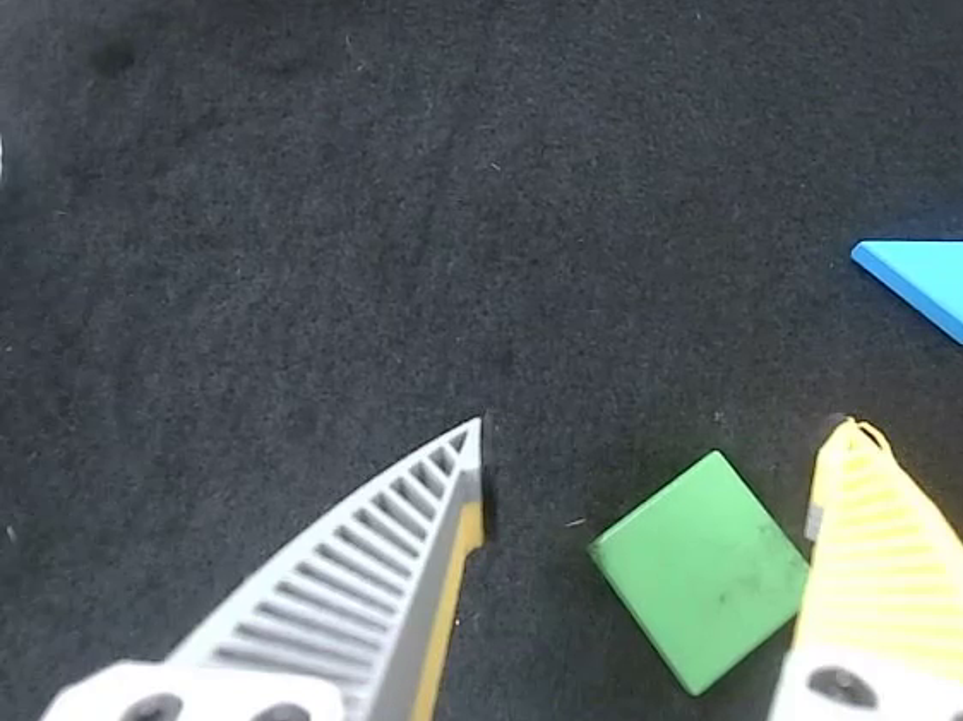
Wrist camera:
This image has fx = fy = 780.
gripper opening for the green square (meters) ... 0.035
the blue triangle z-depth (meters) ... 0.185
